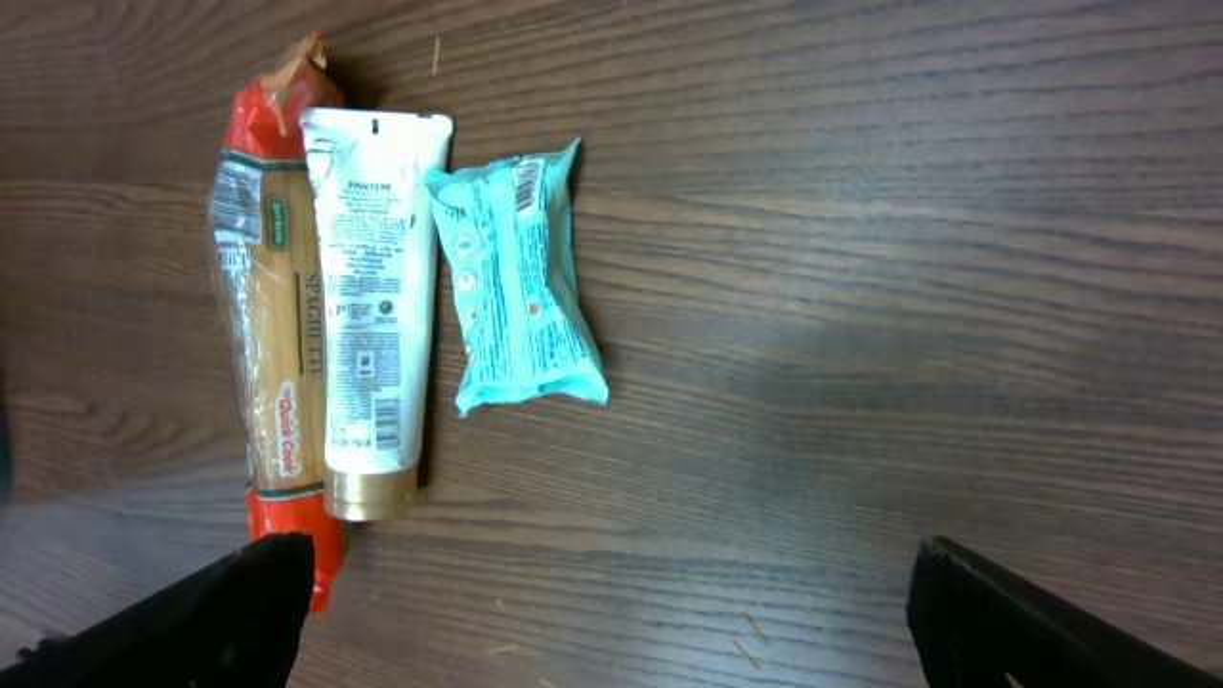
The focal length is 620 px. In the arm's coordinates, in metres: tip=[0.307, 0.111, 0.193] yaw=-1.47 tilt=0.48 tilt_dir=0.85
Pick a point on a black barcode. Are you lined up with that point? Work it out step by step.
Black barcode: at (385, 404)
Going straight down, the gripper lands at: (756, 384)
Offset right in the image ≈ -0.183 m
Offset up in the image ≈ -0.017 m
Image right, in the arm's axes = (cos(yaw), sin(yaw)) = (cos(-1.47), sin(-1.47)) = (0.101, -0.995)
Image up, in the arm's axes = (-sin(yaw), cos(yaw)) = (0.995, 0.101)
Move = offset right × image right + offset up × image up = -0.183 × (0.101, -0.995) + (-0.017) × (0.995, 0.101) = (-0.035, 0.180) m
New position = tip + move = (0.307, 0.111) + (-0.035, 0.180) = (0.272, 0.291) m
Distance to move = √((-0.035)² + 0.180²) = 0.183 m
Lined up (within 0.02 m)? 0.183 ≥ 0.02, so no
